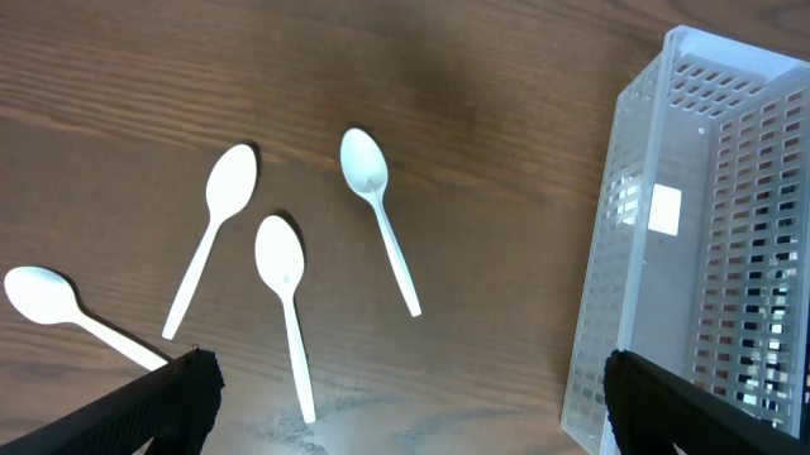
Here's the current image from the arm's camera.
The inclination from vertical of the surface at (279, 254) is 84°.
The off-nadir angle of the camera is 10°.
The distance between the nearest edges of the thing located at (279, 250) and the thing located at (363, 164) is 5.9 cm.
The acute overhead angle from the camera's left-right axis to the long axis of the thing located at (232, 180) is 66°.
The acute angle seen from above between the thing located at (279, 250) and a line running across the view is 84°.
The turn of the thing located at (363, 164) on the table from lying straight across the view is 64°.
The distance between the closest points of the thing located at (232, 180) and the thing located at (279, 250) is 2.1 cm.
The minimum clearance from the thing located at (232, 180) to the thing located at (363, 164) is 7.0 cm.
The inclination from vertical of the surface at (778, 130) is 3°.
